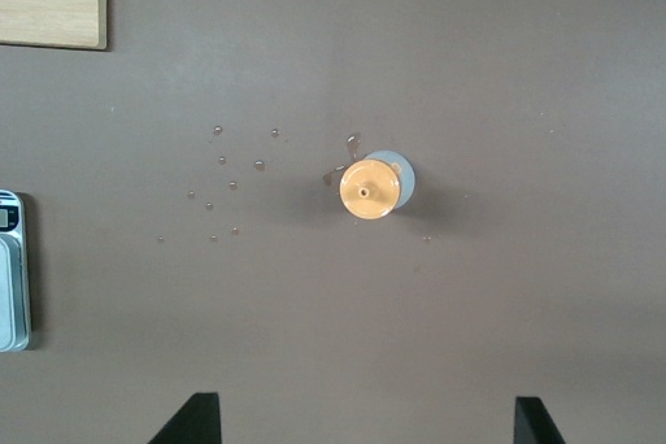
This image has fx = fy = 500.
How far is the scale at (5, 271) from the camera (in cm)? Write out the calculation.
Actual size ~ 19.6 cm
Opposite edges: (8, 191), (8, 351)
Size in pixels = 351 - 191 = 160 px
Distance = focal length * actual size / size in pixels = 500 * 19.6 / 160 = 61.2 cm
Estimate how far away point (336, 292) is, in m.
0.622
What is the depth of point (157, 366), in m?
0.646
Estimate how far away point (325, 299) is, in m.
0.624
